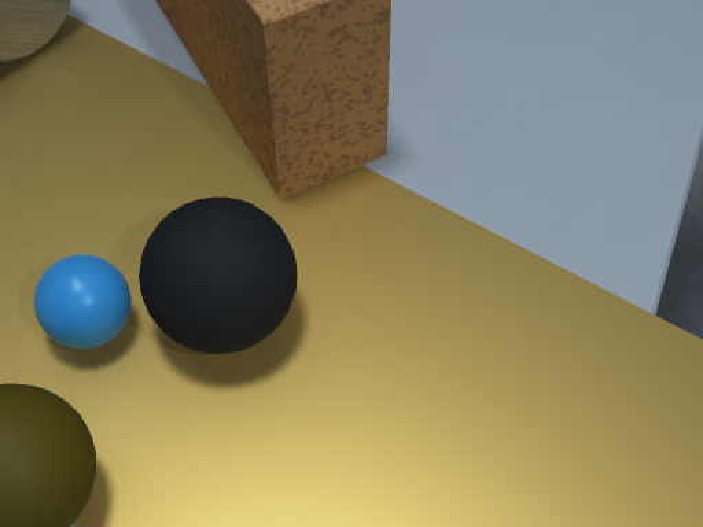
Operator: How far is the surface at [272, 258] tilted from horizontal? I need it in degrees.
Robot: Around 50°
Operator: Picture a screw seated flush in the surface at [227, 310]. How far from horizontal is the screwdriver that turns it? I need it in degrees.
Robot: Around 28°
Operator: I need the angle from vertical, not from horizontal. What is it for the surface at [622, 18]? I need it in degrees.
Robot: Around 90°
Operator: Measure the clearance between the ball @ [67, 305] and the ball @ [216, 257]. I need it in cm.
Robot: Around 0.8 centimeters
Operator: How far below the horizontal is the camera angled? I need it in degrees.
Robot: Around 55°
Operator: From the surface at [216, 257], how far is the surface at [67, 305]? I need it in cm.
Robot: Around 7.3 centimeters
